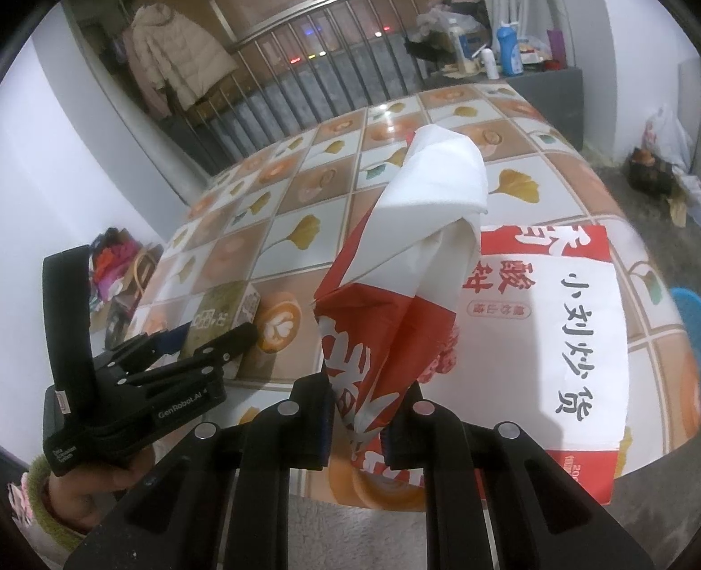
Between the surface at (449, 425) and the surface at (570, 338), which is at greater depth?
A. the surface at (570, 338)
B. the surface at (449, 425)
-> A. the surface at (570, 338)
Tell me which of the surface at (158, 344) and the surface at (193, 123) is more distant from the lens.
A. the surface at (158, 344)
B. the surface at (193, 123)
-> B. the surface at (193, 123)
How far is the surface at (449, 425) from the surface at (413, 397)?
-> 0.018m.
